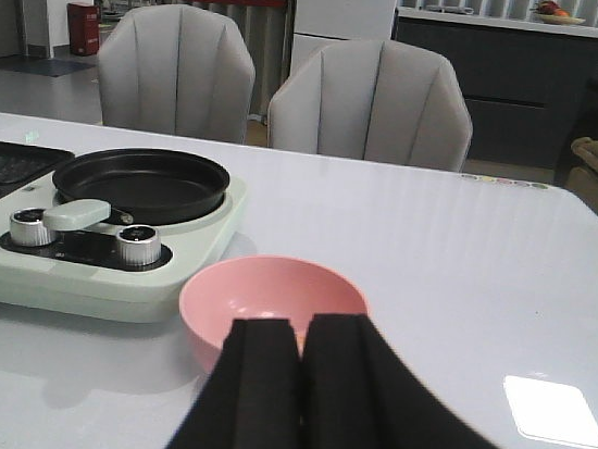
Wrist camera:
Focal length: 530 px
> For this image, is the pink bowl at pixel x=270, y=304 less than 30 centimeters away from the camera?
no
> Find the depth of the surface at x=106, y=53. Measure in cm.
about 160.4 centimeters
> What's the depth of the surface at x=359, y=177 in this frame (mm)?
about 825 millimeters
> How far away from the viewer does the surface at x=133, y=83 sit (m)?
about 1.682 meters
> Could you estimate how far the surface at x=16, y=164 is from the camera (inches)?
about 22.7 inches
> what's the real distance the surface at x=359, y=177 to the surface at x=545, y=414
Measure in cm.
about 49.0 centimeters
